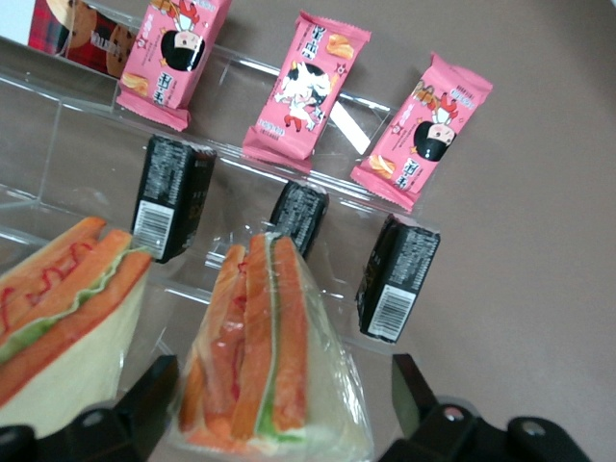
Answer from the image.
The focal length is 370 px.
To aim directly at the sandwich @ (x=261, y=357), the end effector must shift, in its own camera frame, up.
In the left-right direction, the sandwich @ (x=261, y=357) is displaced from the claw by 0.9 cm left.
